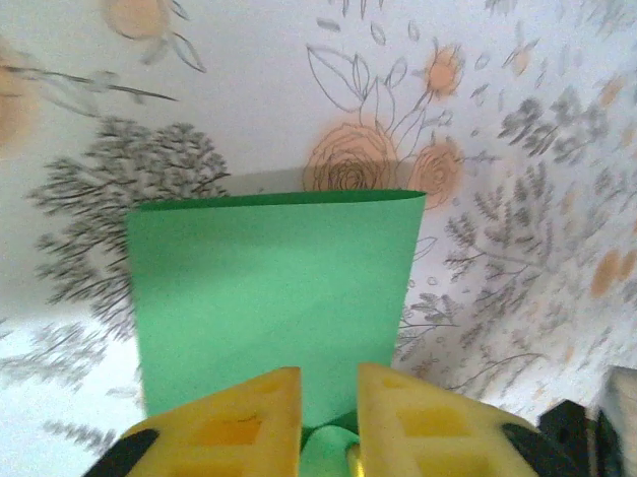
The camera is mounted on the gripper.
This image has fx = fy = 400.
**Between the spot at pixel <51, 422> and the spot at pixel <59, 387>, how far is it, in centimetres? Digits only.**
1.1

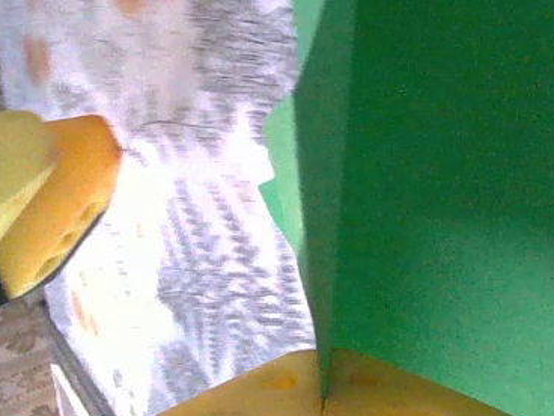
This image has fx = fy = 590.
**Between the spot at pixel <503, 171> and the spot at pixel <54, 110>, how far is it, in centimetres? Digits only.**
35.5

